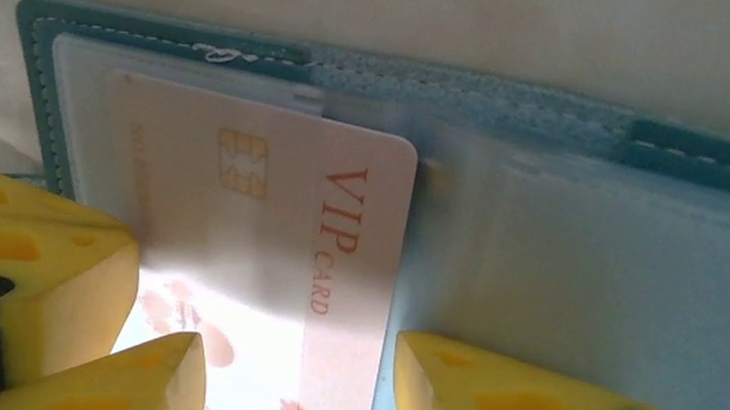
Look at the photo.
vertical gripper-frame offset to the card holder at [570, 242]?
(A) down 0.028m
(B) up 0.028m
(B)
If we only count the gripper's forward direction, how far is the pale credit card from the fingertips?
0.009m
Move the jaws to point at the pale credit card: how far each way?
(A) left 0.006m, up 0.023m
(B) left 0.006m, down 0.023m
(A)
Is it a move to the right to line the TCP up with the card holder at [570, 242]?
(A) No
(B) Yes
(B)
